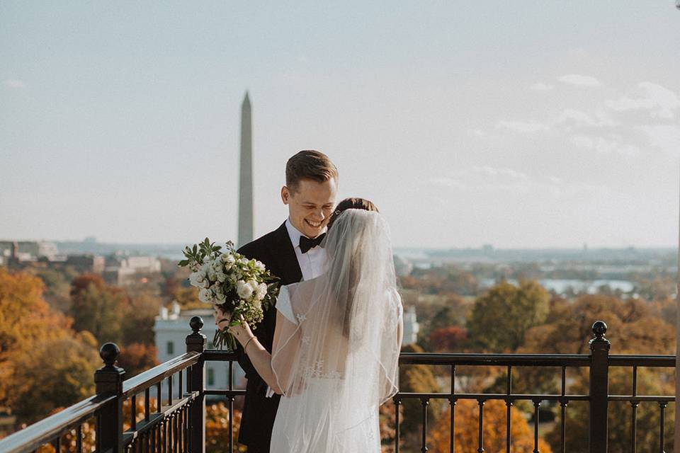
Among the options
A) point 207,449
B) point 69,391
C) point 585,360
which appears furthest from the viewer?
point 69,391

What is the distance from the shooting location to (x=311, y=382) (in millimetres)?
2578

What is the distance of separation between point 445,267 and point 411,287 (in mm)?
10159

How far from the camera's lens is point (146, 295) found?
162 ft

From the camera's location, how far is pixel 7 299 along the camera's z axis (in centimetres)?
3962

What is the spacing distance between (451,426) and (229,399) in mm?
1068

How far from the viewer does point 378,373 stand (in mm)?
2633

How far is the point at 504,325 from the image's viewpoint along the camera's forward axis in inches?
1591

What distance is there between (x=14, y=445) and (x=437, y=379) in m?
34.7

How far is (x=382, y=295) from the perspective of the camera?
8.39 ft

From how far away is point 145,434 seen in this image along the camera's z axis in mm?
2936

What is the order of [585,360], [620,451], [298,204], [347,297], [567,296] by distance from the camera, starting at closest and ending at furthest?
[347,297] → [298,204] → [585,360] → [620,451] → [567,296]

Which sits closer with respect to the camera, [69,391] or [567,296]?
[69,391]

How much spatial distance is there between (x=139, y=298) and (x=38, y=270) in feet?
24.6

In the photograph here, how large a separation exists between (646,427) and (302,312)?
2507 cm

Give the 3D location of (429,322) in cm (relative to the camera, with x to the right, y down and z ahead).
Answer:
(519, 556, 4503)

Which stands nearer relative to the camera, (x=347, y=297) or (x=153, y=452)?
(x=347, y=297)

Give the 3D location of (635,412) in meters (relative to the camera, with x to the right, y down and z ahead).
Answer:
(1.40, 0.88, 3.70)

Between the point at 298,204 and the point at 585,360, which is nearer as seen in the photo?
the point at 298,204

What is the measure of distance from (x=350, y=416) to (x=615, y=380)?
91.1 feet

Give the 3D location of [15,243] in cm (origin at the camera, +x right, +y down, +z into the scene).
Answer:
(-2171, 116, 5212)

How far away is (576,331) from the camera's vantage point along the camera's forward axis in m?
34.0

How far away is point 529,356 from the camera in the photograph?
3.51 metres
